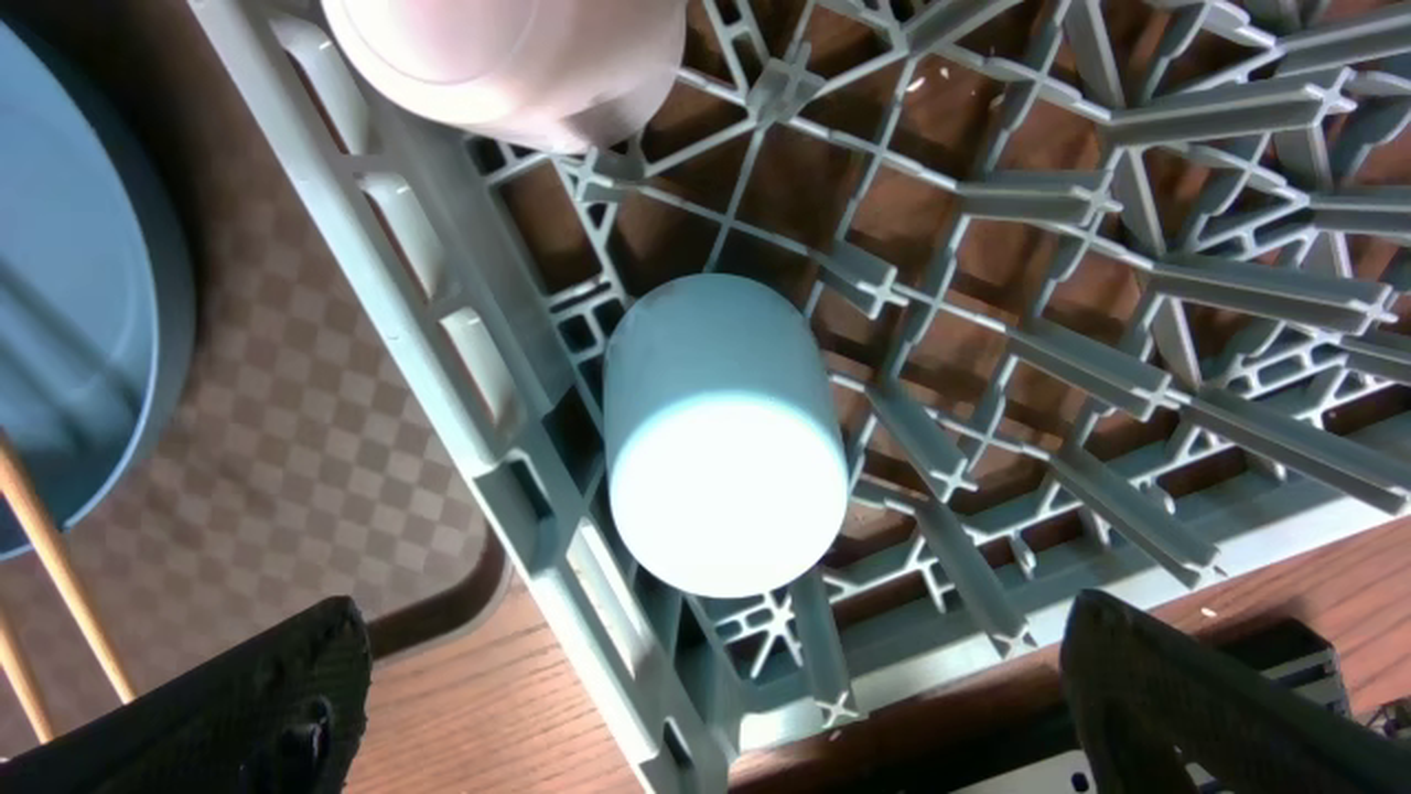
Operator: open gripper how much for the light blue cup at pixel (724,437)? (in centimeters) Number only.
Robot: 5.6
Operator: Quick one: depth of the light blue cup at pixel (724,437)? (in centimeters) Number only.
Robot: 16.5
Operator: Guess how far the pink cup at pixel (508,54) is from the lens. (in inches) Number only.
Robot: 5.7
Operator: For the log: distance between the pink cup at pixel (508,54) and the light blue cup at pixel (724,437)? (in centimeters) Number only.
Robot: 9.3
